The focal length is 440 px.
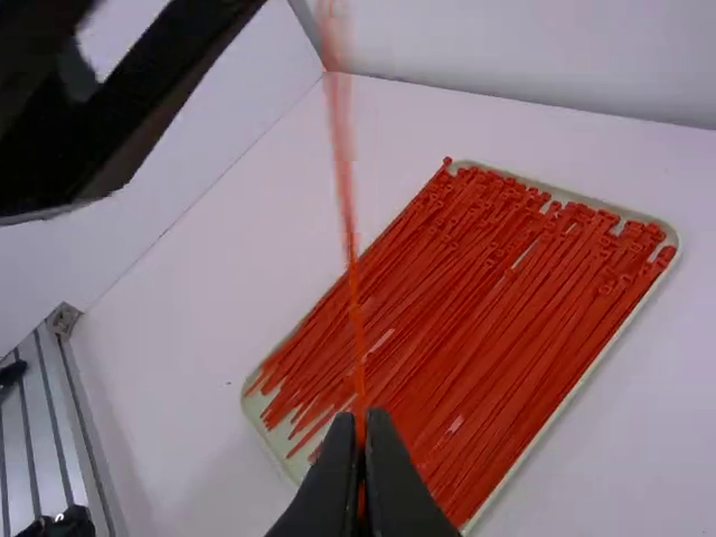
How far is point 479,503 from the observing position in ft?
1.02

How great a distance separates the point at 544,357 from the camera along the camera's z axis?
348mm

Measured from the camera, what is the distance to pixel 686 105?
16.92 inches

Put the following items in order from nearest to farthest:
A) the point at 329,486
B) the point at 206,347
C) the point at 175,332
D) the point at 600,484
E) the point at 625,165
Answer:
the point at 329,486
the point at 600,484
the point at 625,165
the point at 206,347
the point at 175,332

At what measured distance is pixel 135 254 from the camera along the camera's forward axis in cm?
73.9

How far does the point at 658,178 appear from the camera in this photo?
404 millimetres

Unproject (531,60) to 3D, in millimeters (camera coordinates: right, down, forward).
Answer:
(206, -255, 521)

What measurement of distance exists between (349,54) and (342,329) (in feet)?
1.83

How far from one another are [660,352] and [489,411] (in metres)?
0.13

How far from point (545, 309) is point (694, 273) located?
0.11m

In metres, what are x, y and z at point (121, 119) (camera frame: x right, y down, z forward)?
(-0.042, -0.027, 0.077)

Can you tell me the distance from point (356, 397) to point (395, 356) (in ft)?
0.17

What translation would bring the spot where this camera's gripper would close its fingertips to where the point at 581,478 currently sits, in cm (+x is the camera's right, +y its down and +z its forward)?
(15.2, 10.6, 20.5)

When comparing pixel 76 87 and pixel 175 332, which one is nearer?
pixel 76 87

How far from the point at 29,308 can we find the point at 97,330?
11.3 centimetres

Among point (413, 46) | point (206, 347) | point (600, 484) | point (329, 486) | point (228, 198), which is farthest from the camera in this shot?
point (228, 198)

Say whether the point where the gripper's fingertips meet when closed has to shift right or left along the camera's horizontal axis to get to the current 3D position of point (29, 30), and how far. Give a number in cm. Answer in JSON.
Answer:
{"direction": "left", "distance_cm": 3.8}

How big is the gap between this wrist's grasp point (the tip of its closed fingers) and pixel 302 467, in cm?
33.6

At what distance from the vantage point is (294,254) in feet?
1.86

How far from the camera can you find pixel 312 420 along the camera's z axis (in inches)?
16.49

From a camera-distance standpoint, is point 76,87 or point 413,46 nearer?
point 76,87

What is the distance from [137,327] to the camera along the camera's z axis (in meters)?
0.63

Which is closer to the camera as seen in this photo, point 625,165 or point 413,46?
point 625,165

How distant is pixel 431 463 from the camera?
34.3 cm

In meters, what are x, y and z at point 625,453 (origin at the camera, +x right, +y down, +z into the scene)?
(0.182, 0.123, 0.297)

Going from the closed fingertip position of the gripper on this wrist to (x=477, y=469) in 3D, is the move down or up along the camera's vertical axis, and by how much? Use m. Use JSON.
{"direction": "down", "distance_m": 0.111}

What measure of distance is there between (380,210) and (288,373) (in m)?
0.22
